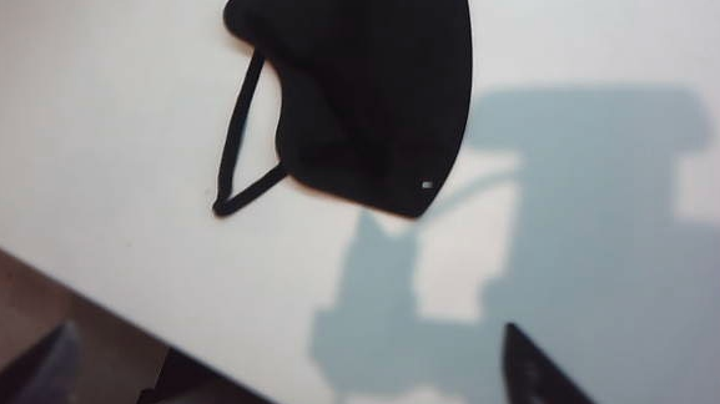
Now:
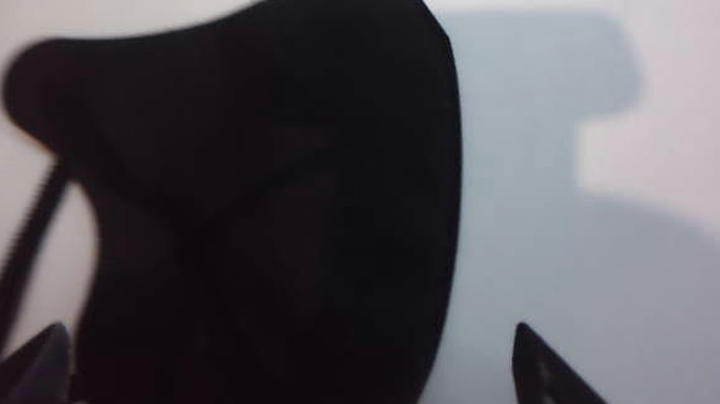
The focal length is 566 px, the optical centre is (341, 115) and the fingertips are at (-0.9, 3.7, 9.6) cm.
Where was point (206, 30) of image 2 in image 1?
out of view
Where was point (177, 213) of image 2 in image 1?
[322, 67]
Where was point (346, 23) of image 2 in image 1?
out of view
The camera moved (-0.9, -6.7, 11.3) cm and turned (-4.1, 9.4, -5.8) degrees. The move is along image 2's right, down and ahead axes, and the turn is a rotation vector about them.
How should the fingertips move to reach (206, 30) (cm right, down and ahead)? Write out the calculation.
In image 1: out of view, so can't triangulate
Depth ≈ 14.5 cm
Right of the camera = (x - centre x) * depth / focal length = (206 - 341) * 14.5 / 566 = -3.5 cm
Down from the camera = (y - centre y) * depth / focal length = (30 - 115) * 14.5 / 566 = -2.2 cm
Offset = (right, down, depth) - fingertips = (-3.5, -2.2, 14.5) - (-0.9, 3.7, 9.6) = (-2.6, -5.9, 4.9) cm
Is that point where the fingertips would close? no
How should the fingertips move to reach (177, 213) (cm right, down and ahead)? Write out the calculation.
In image 1: (322, 67)
Lens distortion: small
Corrected for the turn = (322, 67) rotated by (4.1, -9.4, 5.8) degrees = (234, 18)
Parallax in y = 18 - 213 = -195 px
Pixels from centre = 18 - 115 = -97 px
Depth = (focal length * move down - pixels from centre * move ahead) / parallax = (566 * (-6.7) - (-97) * 11.3) / (-195) = (-3792.2 - (-1096.1)) / (-195) = -2696.1 / (-195) = 13.8 cm
Right of the camera = (x - centre x) * depth / focal length = (177 - 341) * 13.8 / 566 = -4.0 cm
Down from the camera = (y - centre y) * depth / focal length = (213 - 115) * 13.8 / 566 = 2.4 cm
Offset = (right, down, depth) - fingertips = (-4.0, 2.4, 13.8) - (-0.9, 3.7, 9.6) = (-3.1, -1.3, 4.2) cm
Is that point where the fingertips would close? no
